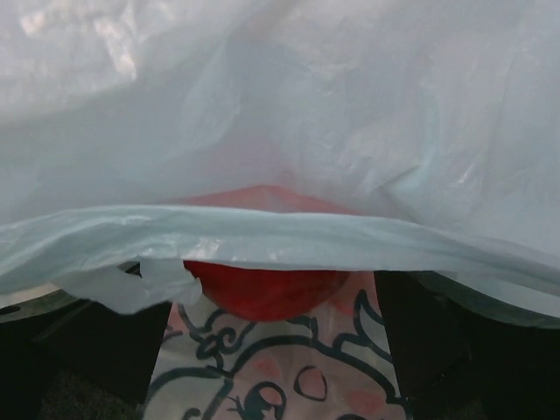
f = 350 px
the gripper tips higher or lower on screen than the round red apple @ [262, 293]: Higher.
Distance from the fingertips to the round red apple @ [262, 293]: 1.1 inches.
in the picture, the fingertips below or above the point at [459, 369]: Above.
